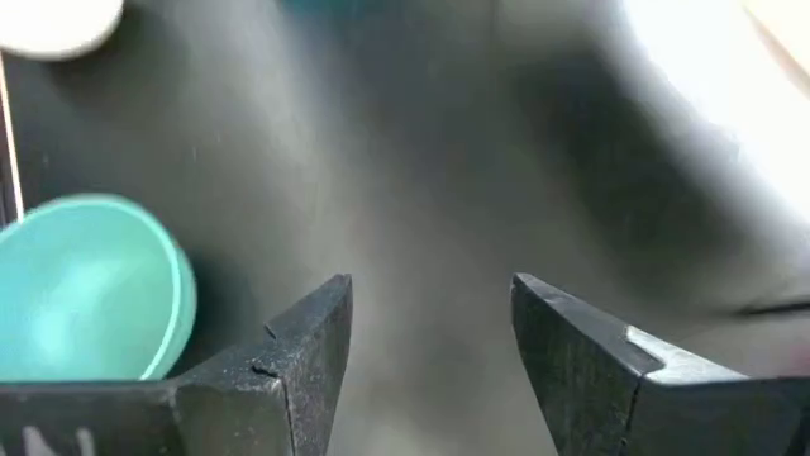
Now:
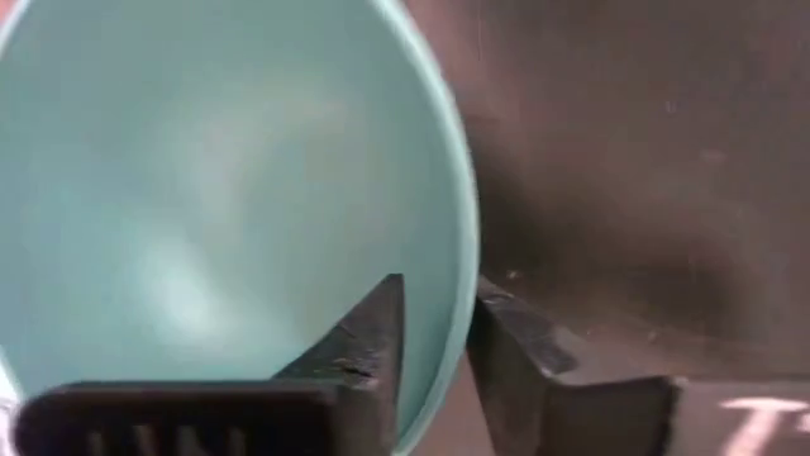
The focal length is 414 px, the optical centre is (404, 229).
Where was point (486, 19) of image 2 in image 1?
[237, 239]
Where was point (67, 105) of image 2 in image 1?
[23, 247]
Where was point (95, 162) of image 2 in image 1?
[24, 272]
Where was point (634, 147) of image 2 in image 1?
[279, 303]
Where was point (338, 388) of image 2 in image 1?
on the gripper
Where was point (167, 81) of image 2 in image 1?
[77, 243]
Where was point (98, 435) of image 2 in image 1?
on the gripper
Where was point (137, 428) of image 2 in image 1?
on the gripper
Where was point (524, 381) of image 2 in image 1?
on the gripper
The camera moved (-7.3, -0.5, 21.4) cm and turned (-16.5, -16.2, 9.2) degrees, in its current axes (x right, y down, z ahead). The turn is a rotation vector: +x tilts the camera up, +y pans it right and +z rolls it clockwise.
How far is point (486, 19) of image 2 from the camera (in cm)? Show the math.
In image 1: (237, 239)
Lens distortion: small
With the camera's turn undone = (237, 239) rotated by (16.5, 16.2, -9.2) degrees = (354, 137)
Disparity in x = 354 - 486 = -132 px
Pixels from centre = 354 - 404 = -50 px
Depth = (focal length * move right - pixels from centre * move ahead) / disparity = (414 * (-7.3) - (-50) * 21.4) / (-132) = (-3022.2 - (-1070)) / (-132) = -1952.2 / (-132) = 14.8 cm
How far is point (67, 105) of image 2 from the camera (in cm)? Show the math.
In image 1: (23, 247)
Lens distortion: small
With the camera's turn undone = (23, 247) rotated by (16.5, 16.2, -9.2) degrees = (193, 176)
Disparity in x = 193 - 67 = 126 px
Pixels from centre = 193 - 404 = -211 px
Depth = (focal length * move right - pixels from centre * move ahead) / disparity = (414 * (-7.3) - (-211) * 21.4) / 126 = (-3022.2 - (-4515.4)) / 126 = 1493.2 / 126 = 11.9 cm
